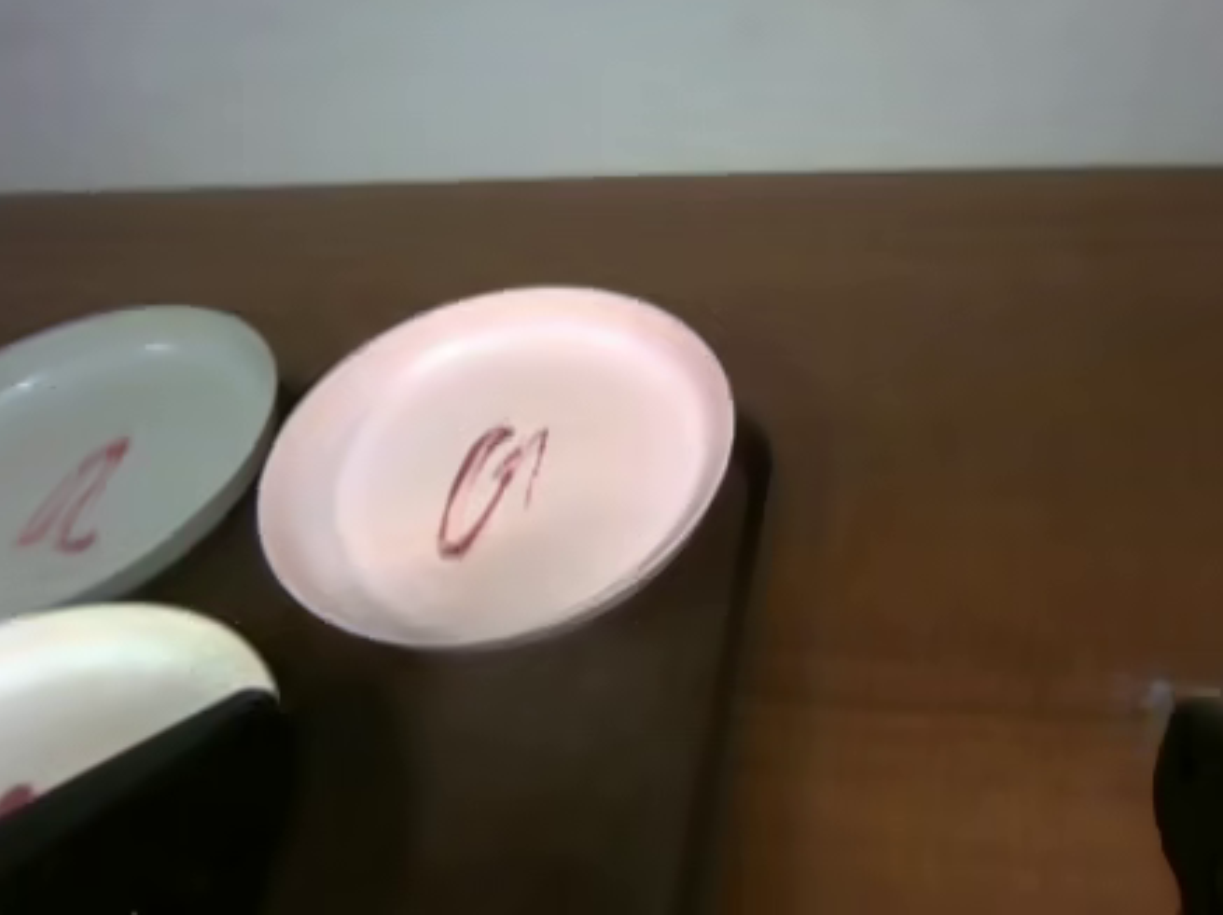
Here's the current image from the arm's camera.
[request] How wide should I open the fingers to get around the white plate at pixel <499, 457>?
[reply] About 18 cm across.
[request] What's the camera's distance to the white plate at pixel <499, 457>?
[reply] Somewhere near 38 cm.
